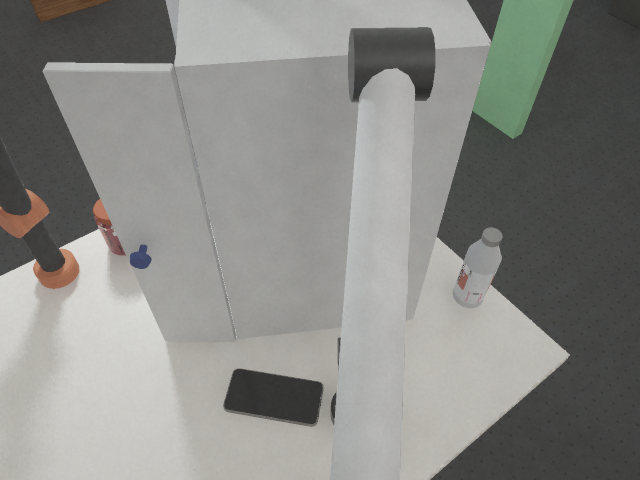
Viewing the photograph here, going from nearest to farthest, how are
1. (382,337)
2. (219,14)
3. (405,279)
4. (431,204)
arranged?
(382,337), (405,279), (219,14), (431,204)

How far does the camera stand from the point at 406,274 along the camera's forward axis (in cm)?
37.0

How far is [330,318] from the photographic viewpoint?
3.010 feet

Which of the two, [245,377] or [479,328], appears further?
[479,328]

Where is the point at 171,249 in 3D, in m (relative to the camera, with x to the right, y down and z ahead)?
(-0.198, 0.013, 0.721)

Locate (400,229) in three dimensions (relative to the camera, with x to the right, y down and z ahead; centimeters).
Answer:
(5.6, -0.7, 37.2)

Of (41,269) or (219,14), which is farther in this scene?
(41,269)

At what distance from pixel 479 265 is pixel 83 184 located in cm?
175.7

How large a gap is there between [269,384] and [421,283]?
0.967 ft

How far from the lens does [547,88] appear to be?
255.6 centimetres

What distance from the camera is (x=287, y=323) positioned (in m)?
0.912

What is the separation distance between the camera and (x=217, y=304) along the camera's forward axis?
2.719 feet

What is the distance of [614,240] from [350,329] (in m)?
1.945

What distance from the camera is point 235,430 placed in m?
0.833

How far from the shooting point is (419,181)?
2.229 feet

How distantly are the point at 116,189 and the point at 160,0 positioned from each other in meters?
2.810

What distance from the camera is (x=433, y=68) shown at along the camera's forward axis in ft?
1.341
